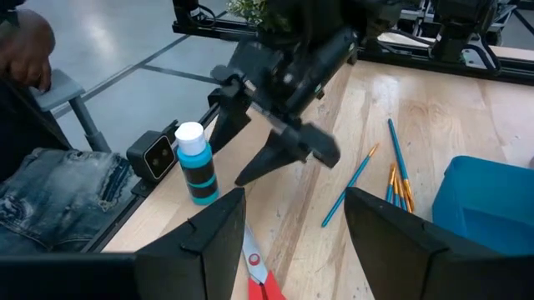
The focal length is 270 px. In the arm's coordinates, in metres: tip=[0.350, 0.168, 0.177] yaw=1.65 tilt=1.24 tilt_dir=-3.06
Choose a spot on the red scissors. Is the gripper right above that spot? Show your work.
Red scissors: pixel (268, 283)
Spot straight below the gripper: below the image
Gap right in the image: about -0.013 m
Gap up in the image: about 0.039 m
Image right, in the arm's axes = (cos(yaw), sin(yaw)) = (cos(1.65), sin(1.65)) = (-0.079, 0.997)
Image up, in the arm's axes = (-sin(yaw), cos(yaw)) = (-0.997, -0.079)
Move = gap right * image right + gap up * image up = -0.013 * (-0.079, 0.997) + 0.039 * (-0.997, -0.079) = (-0.038, -0.016) m
Goal = tip + move = (0.350, 0.168) + (-0.038, -0.016) = (0.312, 0.152) m
Length of the move = sqrt((-0.038)^2 + (-0.016)^2) = 0.041 m
Lined up (within 0.02 m)? 0.041 >= 0.02, so no
